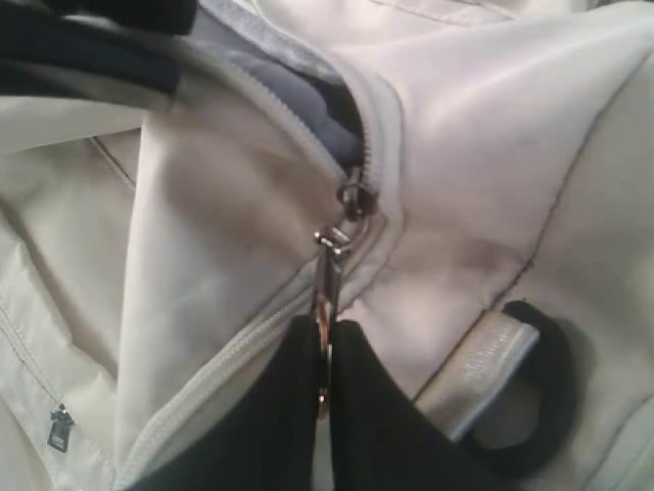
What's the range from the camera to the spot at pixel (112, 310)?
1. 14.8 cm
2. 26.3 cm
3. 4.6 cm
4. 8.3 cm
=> 2
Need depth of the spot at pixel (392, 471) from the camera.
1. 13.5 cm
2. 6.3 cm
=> 2
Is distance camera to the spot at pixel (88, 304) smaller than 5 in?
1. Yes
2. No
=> 2
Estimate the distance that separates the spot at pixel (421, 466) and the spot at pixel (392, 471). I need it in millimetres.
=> 4 mm
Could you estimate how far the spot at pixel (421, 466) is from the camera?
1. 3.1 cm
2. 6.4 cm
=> 2
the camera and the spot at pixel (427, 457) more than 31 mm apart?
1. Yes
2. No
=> 1
